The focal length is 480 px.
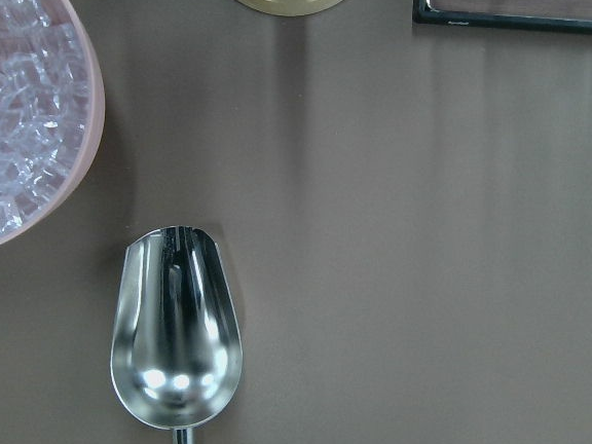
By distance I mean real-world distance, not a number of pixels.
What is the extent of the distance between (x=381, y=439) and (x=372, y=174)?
0.729 feet

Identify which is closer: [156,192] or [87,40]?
[87,40]

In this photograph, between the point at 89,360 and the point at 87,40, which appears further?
the point at 89,360

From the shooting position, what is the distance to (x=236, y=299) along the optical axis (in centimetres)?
38.6

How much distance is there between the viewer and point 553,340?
0.40m

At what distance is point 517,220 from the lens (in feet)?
1.27

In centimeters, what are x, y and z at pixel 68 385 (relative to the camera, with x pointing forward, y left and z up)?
(38.6, 18.7, -13.5)

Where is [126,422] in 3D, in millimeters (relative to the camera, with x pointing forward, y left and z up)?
(391, 140, -167)

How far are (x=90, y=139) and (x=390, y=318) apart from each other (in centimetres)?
26.1

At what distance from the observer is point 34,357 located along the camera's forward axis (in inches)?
15.08

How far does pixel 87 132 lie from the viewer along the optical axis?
0.904 ft

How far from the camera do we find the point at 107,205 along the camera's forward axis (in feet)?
1.23

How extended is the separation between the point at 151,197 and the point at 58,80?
10.6cm

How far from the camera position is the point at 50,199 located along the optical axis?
27.9 cm

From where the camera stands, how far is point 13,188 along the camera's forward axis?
303 millimetres

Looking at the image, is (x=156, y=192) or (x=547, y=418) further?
(x=547, y=418)

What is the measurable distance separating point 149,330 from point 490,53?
13.32 inches

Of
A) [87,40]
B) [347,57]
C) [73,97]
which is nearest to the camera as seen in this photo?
[87,40]

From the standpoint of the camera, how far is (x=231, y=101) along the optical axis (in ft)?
1.22

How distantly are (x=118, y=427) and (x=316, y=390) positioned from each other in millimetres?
166

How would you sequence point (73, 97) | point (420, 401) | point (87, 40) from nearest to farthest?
point (87, 40), point (73, 97), point (420, 401)

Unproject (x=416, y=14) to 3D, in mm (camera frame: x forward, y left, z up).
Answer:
(366, -92, 159)

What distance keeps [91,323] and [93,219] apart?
84 millimetres
